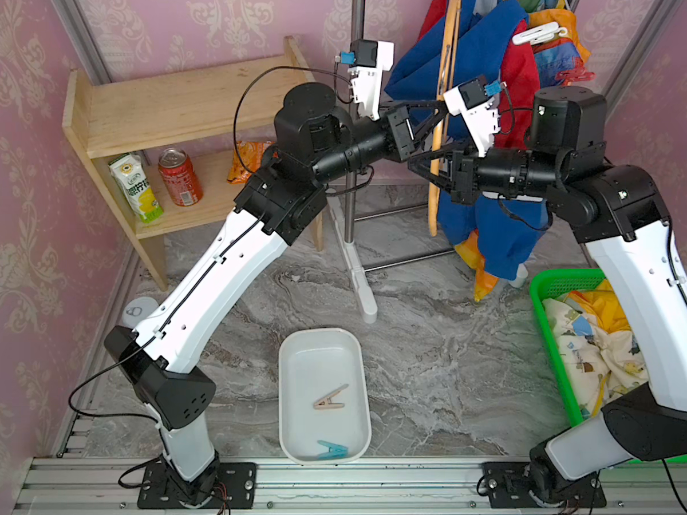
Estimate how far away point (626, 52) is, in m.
0.947
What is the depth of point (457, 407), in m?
0.840
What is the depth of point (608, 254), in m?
0.430
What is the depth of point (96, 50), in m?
0.939
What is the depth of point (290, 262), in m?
1.058
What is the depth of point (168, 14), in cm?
89.1
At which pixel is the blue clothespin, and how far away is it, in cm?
(333, 451), 78.7 cm
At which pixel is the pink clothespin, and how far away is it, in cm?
(324, 402), 83.6 cm
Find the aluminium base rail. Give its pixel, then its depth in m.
(354, 506), 0.749 m
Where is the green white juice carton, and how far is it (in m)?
(129, 170), 0.772 m
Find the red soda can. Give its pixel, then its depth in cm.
(179, 174), 81.9 cm
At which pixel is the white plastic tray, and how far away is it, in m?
(324, 393), 0.852 m
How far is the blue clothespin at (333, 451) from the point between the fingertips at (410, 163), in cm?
55.2
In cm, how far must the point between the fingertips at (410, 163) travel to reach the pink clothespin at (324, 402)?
51.3
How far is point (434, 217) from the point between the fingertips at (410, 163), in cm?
9.0
